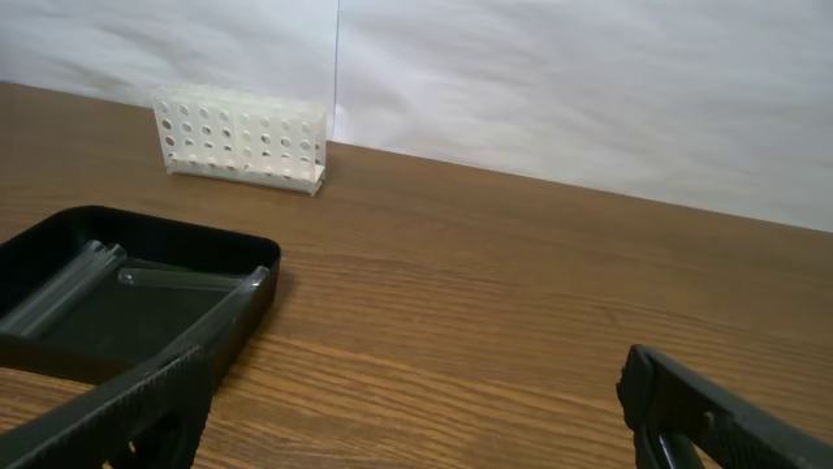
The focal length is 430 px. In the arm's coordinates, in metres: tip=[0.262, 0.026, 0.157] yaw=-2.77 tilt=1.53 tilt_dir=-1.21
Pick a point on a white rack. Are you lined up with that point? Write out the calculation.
White rack: pixel (238, 136)
Where the gripper would land if it went straight down: below the picture
Offset right in the picture: about -0.189 m
Offset up in the picture: about 0.387 m
Picture right, in the arm's axes = (cos(yaw), sin(yaw)) = (cos(-2.77), sin(-2.77)) = (-0.932, -0.363)
Picture up, in the arm's axes = (-sin(yaw), cos(yaw)) = (0.363, -0.932)
Move = offset right * picture right + offset up * picture up = -0.189 * (-0.932, -0.363) + 0.387 * (0.363, -0.932) = (0.317, -0.292) m
New position = tip + move = (0.262, 0.026) + (0.317, -0.292) = (0.579, -0.266) m
Distance to move = sqrt(0.317^2 + (-0.292)^2) = 0.431 m
Lined up (within 0.02 m)? 0.431 >= 0.02, so no
